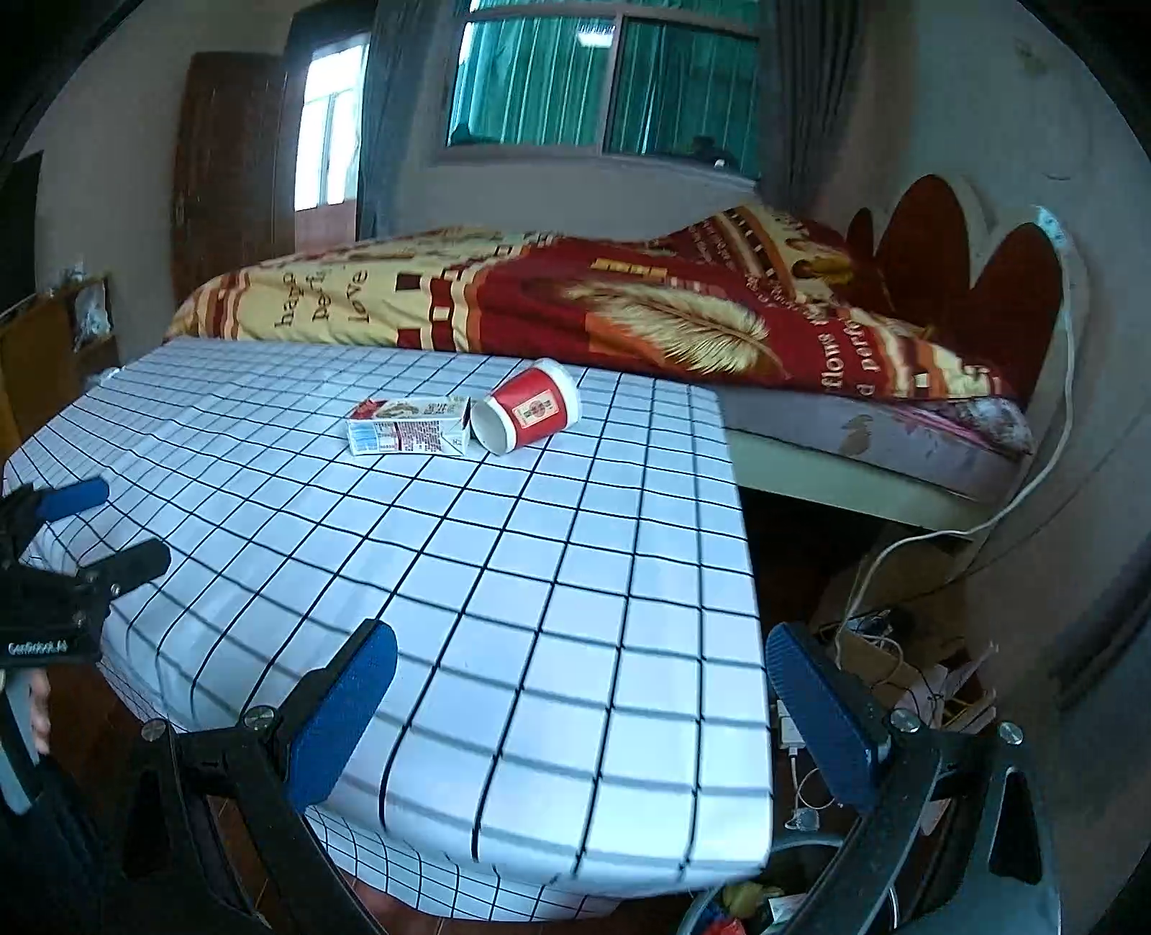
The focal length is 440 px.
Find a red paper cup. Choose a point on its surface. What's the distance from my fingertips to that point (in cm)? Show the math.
Where the fingertips would meet: at (583, 617), depth: about 12.9 cm
Red paper cup: at (537, 403), depth: about 36.9 cm
Ahead = object depth - fingertip depth = 36.9 - 12.9 = 24.0 cm
Right of the fingertips: about -3.7 cm
Down from the fingertips: about -11.5 cm
Total distance = sqrt(ahead^2 + right^2 + down^2) = sqrt(24.0^2 + (-3.7)^2 + (-11.5)^2) = 26.9 cm
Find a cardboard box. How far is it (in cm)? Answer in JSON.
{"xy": [414, 423], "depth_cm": 35.3}
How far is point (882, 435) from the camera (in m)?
0.586
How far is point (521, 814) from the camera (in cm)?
15.2
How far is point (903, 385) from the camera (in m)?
0.538
